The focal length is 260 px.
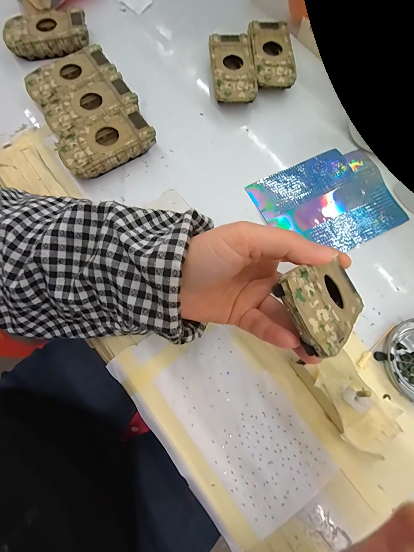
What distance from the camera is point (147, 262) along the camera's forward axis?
15.2 centimetres

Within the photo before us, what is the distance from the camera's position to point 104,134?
0.281 meters

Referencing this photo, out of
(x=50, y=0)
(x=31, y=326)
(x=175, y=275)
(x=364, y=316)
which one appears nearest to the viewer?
(x=175, y=275)

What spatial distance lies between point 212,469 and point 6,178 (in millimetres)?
360

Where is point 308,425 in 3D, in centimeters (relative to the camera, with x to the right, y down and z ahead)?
(8.9, 13.1, 22.7)

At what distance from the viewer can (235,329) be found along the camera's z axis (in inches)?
9.68

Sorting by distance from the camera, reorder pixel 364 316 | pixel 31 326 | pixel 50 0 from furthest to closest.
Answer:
pixel 50 0 > pixel 364 316 > pixel 31 326

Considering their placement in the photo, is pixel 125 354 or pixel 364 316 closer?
pixel 125 354

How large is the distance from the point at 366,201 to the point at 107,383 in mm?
426

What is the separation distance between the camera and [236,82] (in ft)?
0.985

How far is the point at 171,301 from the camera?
15.2cm

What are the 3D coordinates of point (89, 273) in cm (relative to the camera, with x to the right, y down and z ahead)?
(-7.8, -0.1, 17.1)

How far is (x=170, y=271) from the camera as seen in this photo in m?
0.150

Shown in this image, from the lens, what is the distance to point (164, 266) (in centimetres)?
15.0

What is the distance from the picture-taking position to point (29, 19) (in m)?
0.310

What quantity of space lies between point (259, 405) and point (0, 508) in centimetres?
18.8

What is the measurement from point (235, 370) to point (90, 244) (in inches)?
6.44

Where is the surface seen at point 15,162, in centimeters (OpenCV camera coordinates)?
(-21.3, -12.6, 28.7)

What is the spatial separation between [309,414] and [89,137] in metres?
0.346

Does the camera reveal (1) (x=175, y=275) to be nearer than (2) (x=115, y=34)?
Yes

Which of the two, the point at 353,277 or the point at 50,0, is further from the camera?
the point at 50,0

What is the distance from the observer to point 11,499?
16.3 centimetres

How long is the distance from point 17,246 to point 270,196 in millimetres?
242
